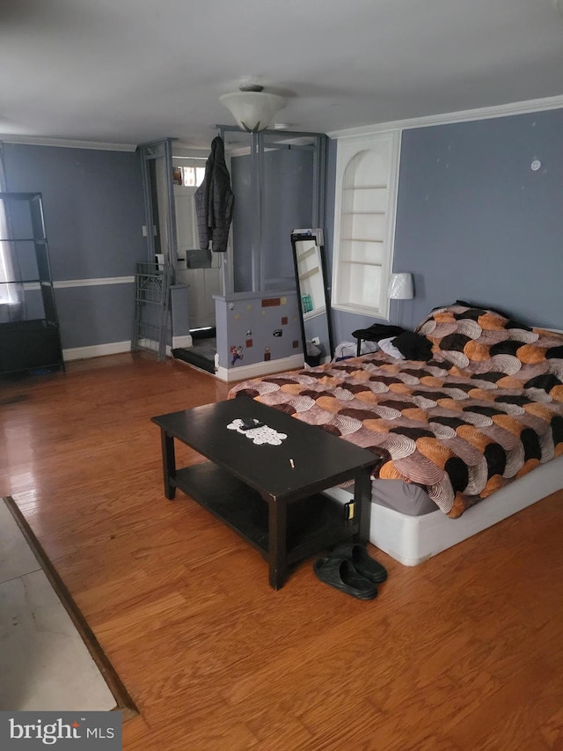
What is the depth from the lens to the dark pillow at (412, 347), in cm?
389.6
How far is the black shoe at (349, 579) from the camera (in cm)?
225.2
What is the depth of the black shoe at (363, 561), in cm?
233.2
